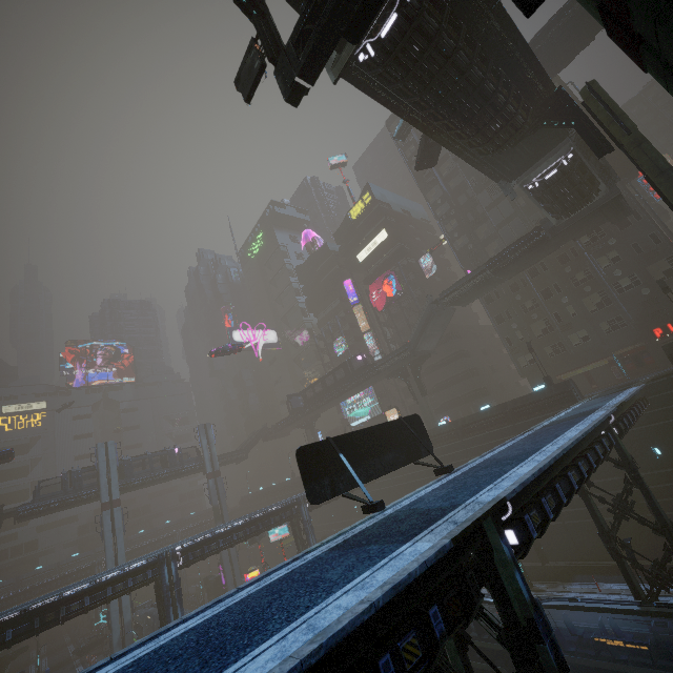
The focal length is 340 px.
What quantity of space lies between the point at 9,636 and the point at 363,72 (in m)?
38.4

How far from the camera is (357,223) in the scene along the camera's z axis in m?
63.9

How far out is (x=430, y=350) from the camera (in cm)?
4447

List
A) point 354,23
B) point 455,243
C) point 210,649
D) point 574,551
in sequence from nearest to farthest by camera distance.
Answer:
point 210,649 < point 354,23 < point 574,551 < point 455,243

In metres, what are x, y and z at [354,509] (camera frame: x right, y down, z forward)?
(2.69, 25.30, 49.22)

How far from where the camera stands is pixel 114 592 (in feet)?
82.9

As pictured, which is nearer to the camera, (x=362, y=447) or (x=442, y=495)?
(x=442, y=495)

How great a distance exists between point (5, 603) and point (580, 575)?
79607mm

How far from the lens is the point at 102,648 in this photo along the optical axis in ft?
167

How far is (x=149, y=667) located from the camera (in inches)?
206

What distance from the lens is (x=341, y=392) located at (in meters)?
52.2

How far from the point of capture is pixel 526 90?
1889 cm

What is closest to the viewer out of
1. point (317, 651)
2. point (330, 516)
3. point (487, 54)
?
point (317, 651)

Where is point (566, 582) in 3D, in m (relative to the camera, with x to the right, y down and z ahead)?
(18.08, 19.33, 26.48)

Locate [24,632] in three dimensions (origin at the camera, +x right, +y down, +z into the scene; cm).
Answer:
(-2036, 1933, 2197)

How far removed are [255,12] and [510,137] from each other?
51.3 ft

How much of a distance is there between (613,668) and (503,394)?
1562 inches

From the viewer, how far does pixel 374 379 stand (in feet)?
162

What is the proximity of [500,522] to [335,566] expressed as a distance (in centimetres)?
425

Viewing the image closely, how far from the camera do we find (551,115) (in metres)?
19.3

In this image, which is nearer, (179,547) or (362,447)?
(362,447)

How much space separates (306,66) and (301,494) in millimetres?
38330

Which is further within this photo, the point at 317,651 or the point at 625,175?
the point at 625,175
